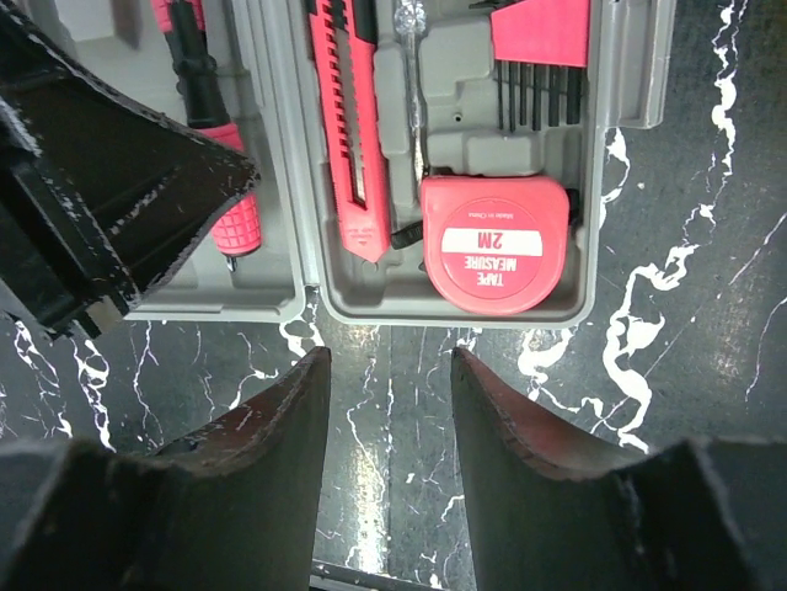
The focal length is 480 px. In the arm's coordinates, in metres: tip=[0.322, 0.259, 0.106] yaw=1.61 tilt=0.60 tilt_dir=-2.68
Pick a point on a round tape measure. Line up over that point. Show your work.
Round tape measure: at (494, 244)
Where the gripper would land: (436, 295)
Gap right in the image ≈ 0.025 m
Gap up in the image ≈ 0.024 m
Image right, in the arm's axes = (cos(yaw), sin(yaw)) = (cos(1.61), sin(1.61)) = (-0.039, 0.999)
Image up, in the arm's axes = (-sin(yaw), cos(yaw)) = (-0.999, -0.039)
Move = gap right × image right + gap up × image up = 0.025 × (-0.039, 0.999) + 0.024 × (-0.999, -0.039) = (-0.025, 0.024) m
Goal = tip + move = (0.322, 0.259) + (-0.025, 0.024) = (0.297, 0.283) m
Distance to move = √((-0.025)² + 0.024²) = 0.035 m
Already lined up (within 0.02 m)? 0.035 ≥ 0.02, so no
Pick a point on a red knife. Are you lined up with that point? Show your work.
Red knife: at (344, 123)
Where the gripper would land: (436, 295)
Gap right in the image ≈ -0.042 m
Gap up in the image ≈ 0.072 m
Image right, in the arm's axes = (cos(yaw), sin(yaw)) = (cos(1.61), sin(1.61)) = (-0.039, 0.999)
Image up, in the arm's axes = (-sin(yaw), cos(yaw)) = (-0.999, -0.039)
Move = gap right × image right + gap up × image up = -0.042 × (-0.039, 0.999) + 0.072 × (-0.999, -0.039) = (-0.070, -0.045) m
Goal = tip + move = (0.322, 0.259) + (-0.070, -0.045) = (0.252, 0.214) m
Distance to move = √((-0.070)² + (-0.045)²) = 0.083 m
Lined up (within 0.02 m)? 0.083 ≥ 0.02, so no
